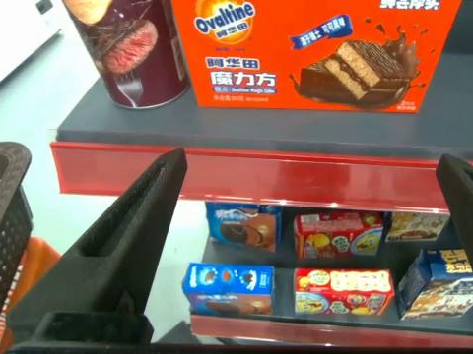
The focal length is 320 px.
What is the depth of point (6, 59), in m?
1.744
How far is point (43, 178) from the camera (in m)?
1.332
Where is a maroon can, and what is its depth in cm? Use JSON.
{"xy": [126, 28], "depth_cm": 21.1}
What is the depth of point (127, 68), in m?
0.230
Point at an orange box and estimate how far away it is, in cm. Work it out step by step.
Location: (321, 54)
Endpoints: (186, 56), (439, 56)
Apparent span = 439 - 186 = 253 px
Physical span ≈ 16.8 cm
Distance = focal length · physical span / apparent span = 320 · 16.8 / 253 = 21.2 cm
